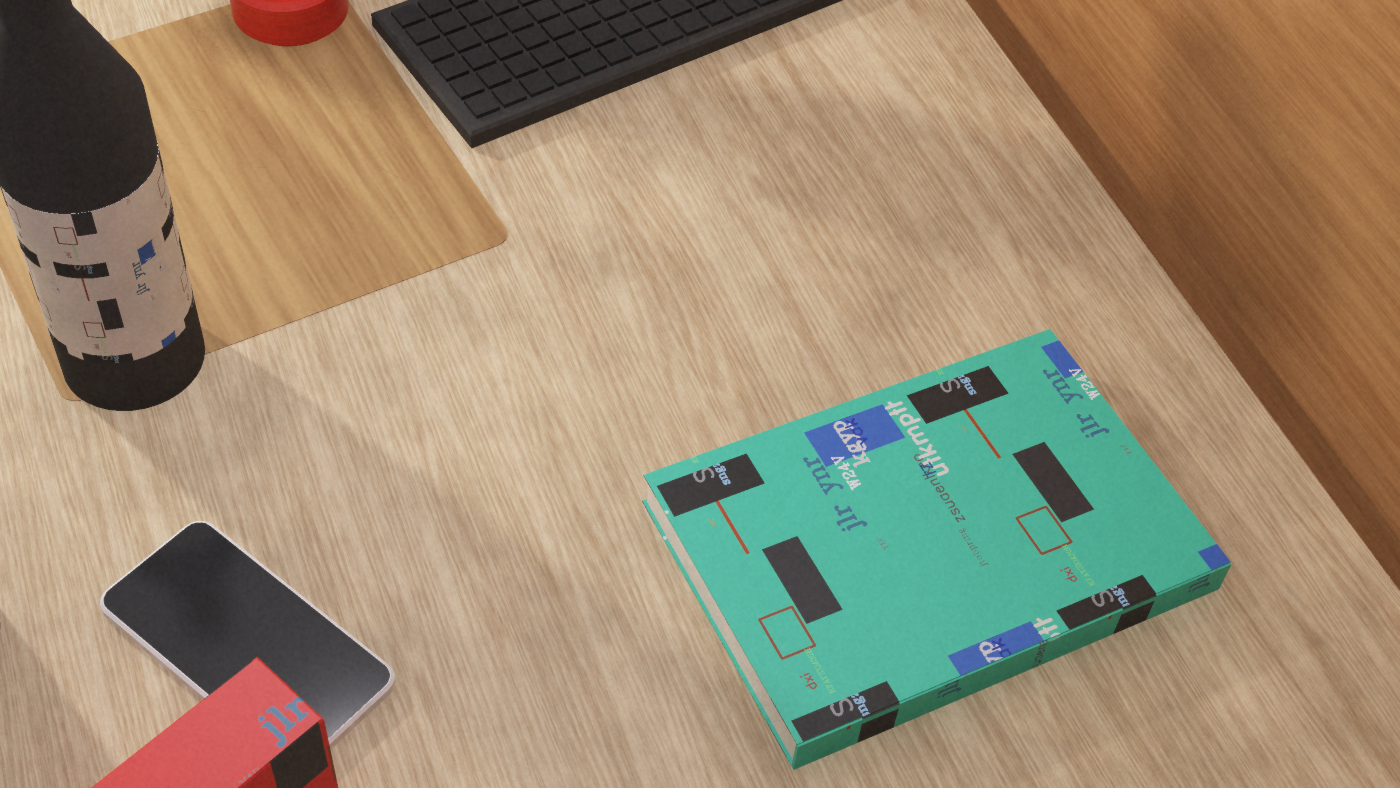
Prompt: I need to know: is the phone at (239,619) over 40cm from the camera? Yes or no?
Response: Yes

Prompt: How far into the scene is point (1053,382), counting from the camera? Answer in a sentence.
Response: From the lens, point (1053,382) is about 101.3cm away.

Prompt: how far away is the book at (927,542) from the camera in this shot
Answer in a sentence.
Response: The book at (927,542) appears at a camera distance of 94.3cm.

